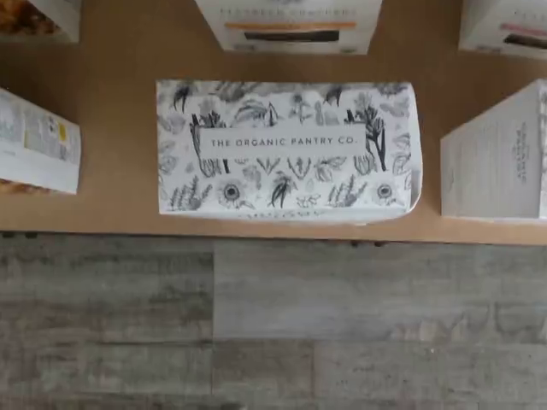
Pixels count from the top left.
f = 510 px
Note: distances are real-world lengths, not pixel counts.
point-to-point distance the spot at pixel [84, 379]–the spot at pixel [533, 355] = 0.421 m.
the spot at pixel [360, 57]/the spot at pixel [292, 208] farther from lens = The spot at pixel [360, 57].
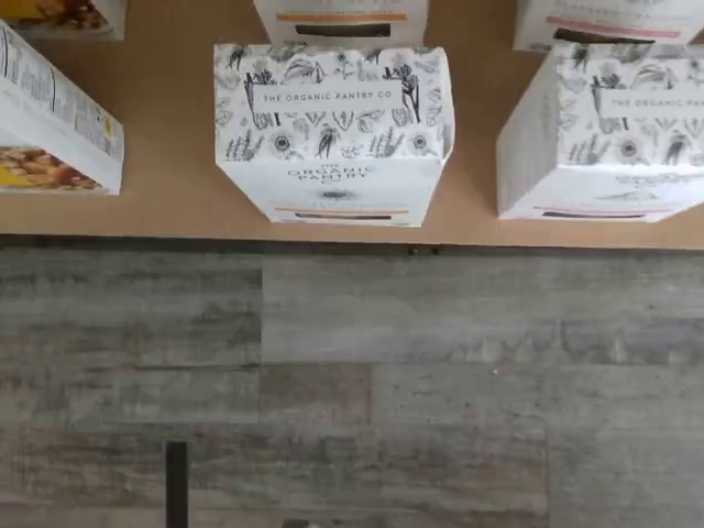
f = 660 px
point-to-point distance the spot at pixel [659, 176]–the spot at pixel [460, 87] = 0.217 m.
the spot at pixel [76, 499]/the spot at pixel [682, 199] farther from lens = The spot at pixel [76, 499].
